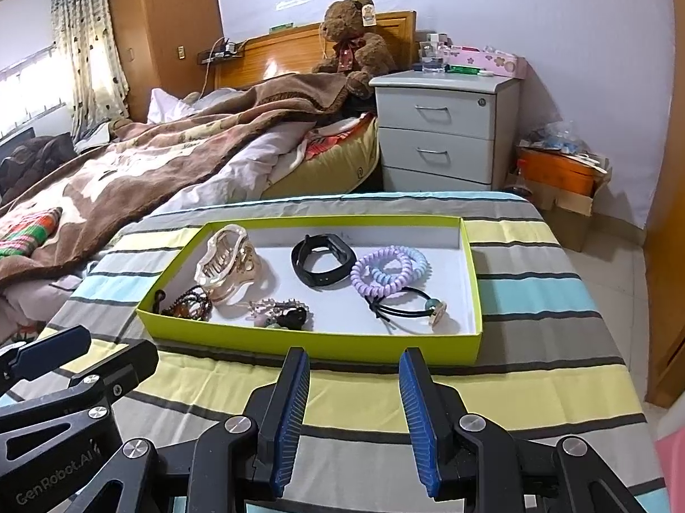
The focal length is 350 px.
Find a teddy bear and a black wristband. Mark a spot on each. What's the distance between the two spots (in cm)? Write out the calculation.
Teddy bear: at (361, 55), depth ≈ 102.7 cm
Black wristband: at (333, 243), depth ≈ 32.4 cm
Gap in the image plane ≈ 72.2 cm
Depth gap = 102.7 - 32.4 = 70.3 cm
Distance = √(gap in the image plane² + depth gap²) = √(72.2² + 70.3²) = 100.8 cm
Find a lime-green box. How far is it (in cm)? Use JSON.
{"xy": [452, 344], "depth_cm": 21.0}
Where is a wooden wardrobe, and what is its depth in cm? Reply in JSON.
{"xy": [146, 25], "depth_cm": 142.9}
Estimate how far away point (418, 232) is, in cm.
33.1
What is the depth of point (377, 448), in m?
0.185
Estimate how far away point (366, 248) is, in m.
0.343
